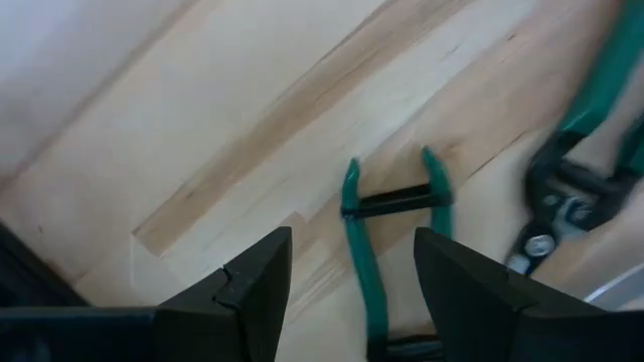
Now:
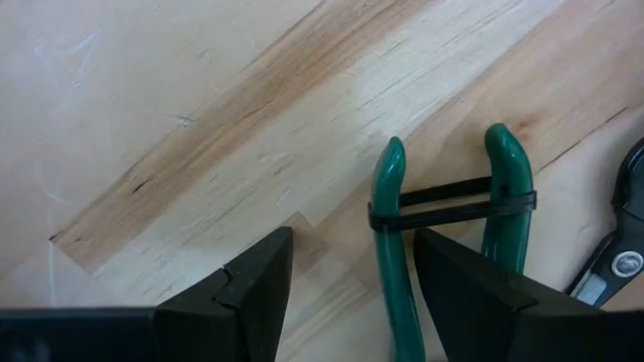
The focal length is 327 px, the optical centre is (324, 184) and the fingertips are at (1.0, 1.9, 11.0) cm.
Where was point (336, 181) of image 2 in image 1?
[320, 188]
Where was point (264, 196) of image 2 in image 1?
[272, 201]
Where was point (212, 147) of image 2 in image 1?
[237, 168]
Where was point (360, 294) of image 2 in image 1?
[341, 272]
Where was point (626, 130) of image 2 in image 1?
[528, 147]
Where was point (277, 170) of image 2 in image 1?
[280, 182]
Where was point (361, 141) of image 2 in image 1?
[337, 160]
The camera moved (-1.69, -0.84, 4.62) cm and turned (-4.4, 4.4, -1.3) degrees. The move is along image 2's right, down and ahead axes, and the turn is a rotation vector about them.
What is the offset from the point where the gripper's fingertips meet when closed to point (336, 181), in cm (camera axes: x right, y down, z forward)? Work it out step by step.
Same point in image 1: (320, 188)
Lens distortion: small
With the camera's turn undone = (320, 188) rotated by (4.4, -4.4, 1.3) degrees = (295, 162)
Shift in x = 295 - 336 = -41 px
Pixels from centre = 295 - 324 = -29 px
Depth = (focal length × move right - pixels from centre × move ahead) / shift = (327 × (-1.69) - (-29) × 4.62) / (-41) = (-552.63 - (-133.98)) / (-41) = -418.65 / (-41) = 10.2 cm
Right of the camera = (x - centre x) × depth / focal length = (336 - 324) × 10.2 / 327 = 0.4 cm
Down from the camera = (y - centre y) × depth / focal length = (181 - 184) × 10.2 / 327 = -0.1 cm
From the fingertips = (right, down, depth) - fingertips = (0.4, -0.1, 10.2) - (1.0, 1.9, 11.0) = (-0.6, -2.0, -0.8) cm
Between the fingers? no
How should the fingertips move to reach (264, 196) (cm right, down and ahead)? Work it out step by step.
Same point in image 1: (272, 201)
Lens distortion: small
With the camera's turn undone = (272, 201) rotated by (4.4, -4.4, 1.3) degrees = (246, 174)
Shift in y = 174 - 196 = -22 px
Pixels from centre = 174 - 184 = -10 px
Depth = (focal length × move down - pixels from centre × move ahead) / shift = (327 × (-0.84) - (-10) × 4.62) / (-22) = (-274.68 - (-46.2)) / (-22) = -228.48 / (-22) = 10.4 cm
Right of the camera = (x - centre x) × depth / focal length = (264 - 324) × 10.4 / 327 = -1.9 cm
Down from the camera = (y - centre y) × depth / focal length = (196 - 184) × 10.4 / 327 = 0.4 cm
From the fingertips = (right, down, depth) - fingertips = (-1.9, 0.4, 10.4) - (1.0, 1.9, 11.0) = (-2.9, -1.5, -0.6) cm
Between the fingers? maybe
